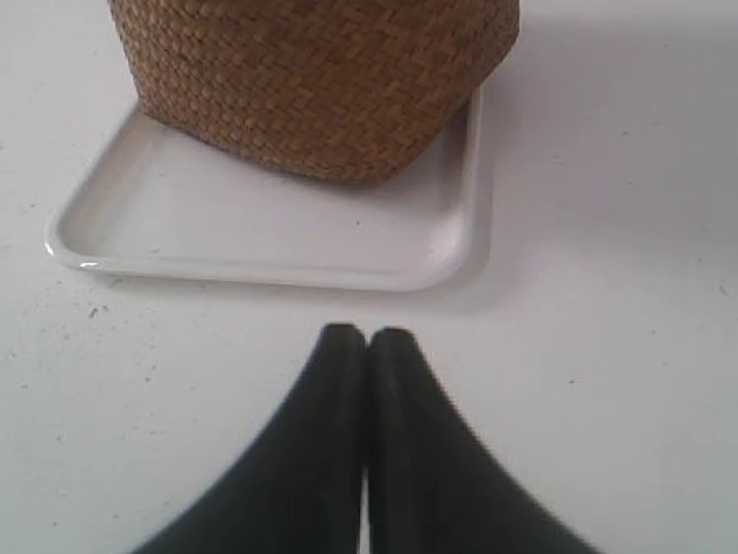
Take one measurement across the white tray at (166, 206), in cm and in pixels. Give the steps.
True span ~ 19.8 cm
Opposite edges: (65, 206), (475, 191)
Apparent span = sqrt((475 - 65)**2 + (206 - 191)**2) = 410 px
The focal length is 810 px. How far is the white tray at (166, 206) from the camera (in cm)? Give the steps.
Depth = focal length * true span / apparent span = 810 * 19.8 / 410 = 39.1 cm
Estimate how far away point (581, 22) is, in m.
0.517
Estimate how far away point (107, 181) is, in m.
0.414
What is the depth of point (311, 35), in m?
0.334
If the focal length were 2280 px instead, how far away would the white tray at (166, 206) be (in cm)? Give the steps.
Depth = focal length * true span / apparent span = 2280 * 19.8 / 410 = 110.1 cm
